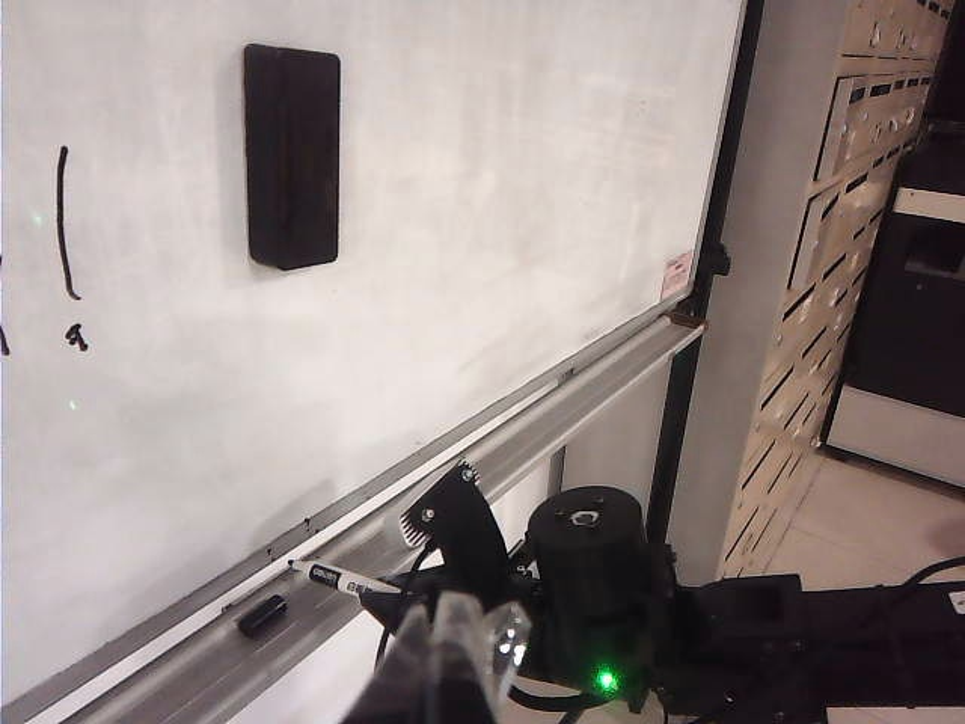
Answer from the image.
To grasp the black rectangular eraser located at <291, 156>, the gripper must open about 0.05 meters.
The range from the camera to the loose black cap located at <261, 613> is 0.49 meters.
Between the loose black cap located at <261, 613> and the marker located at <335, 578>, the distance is 0.06 meters.
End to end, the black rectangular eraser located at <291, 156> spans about 0.12 meters.
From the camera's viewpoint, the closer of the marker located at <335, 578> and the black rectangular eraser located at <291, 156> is the black rectangular eraser.
